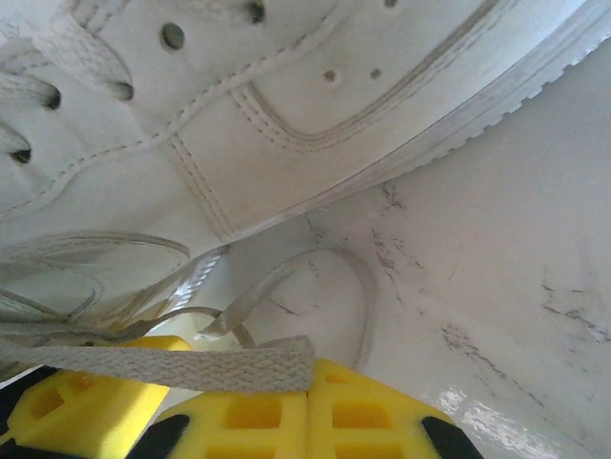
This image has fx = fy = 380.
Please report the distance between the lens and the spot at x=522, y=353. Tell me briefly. 9.9 cm from the camera.
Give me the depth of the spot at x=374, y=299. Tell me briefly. 12.3 cm from the camera.
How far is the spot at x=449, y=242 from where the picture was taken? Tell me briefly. I'd say 10.7 cm.
